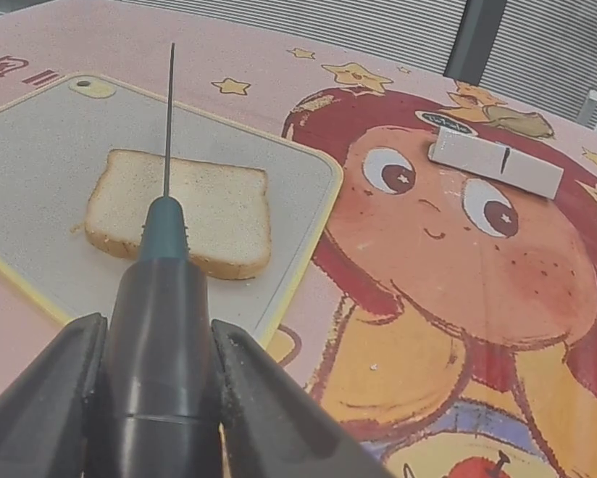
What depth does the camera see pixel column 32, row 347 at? 13.1 centimetres
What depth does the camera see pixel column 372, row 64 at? 48.2 centimetres
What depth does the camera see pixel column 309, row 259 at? 21.0 centimetres
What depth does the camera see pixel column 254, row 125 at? 29.8 centimetres
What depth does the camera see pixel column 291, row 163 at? 26.7 centimetres
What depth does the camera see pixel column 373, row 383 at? 17.3 centimetres
